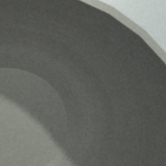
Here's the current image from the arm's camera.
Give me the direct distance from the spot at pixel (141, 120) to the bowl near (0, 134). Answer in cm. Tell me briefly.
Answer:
roughly 9 cm
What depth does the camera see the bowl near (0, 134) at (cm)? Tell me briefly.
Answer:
Looks like 24 cm.
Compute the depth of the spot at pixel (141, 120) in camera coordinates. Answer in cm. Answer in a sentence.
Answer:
I'd estimate 21 cm.
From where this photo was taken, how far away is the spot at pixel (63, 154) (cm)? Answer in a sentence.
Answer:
Its depth is about 25 cm.
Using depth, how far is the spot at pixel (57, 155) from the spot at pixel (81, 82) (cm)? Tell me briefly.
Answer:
Looks like 5 cm.
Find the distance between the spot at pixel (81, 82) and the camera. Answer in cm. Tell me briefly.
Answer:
Depth: 23 cm.
